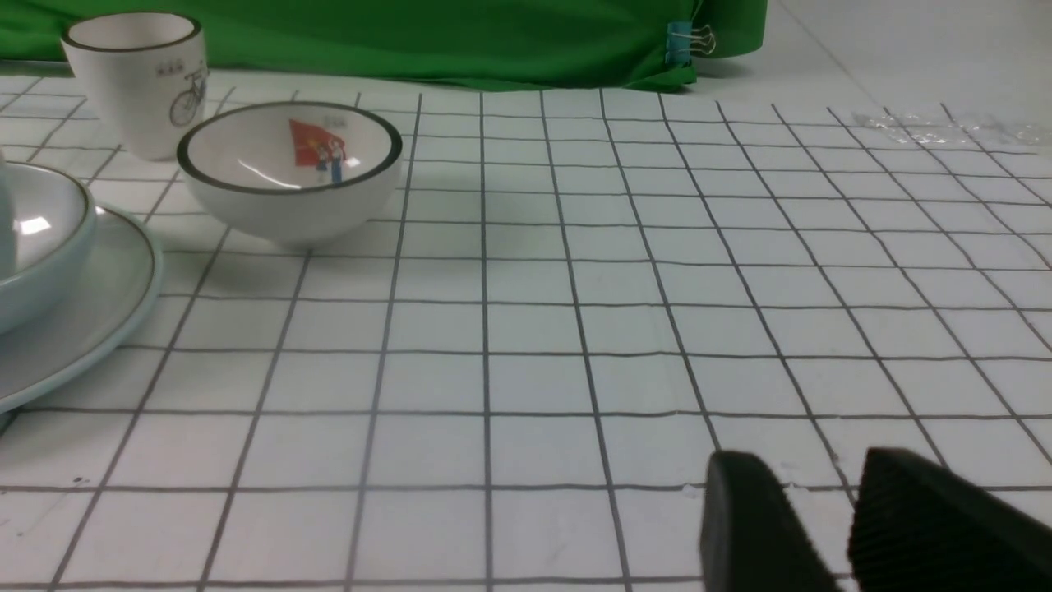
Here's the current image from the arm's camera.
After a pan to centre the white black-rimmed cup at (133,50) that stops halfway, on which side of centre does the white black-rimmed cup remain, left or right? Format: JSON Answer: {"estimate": "left"}
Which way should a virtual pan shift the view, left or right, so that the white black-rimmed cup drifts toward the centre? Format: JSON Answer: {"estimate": "left"}
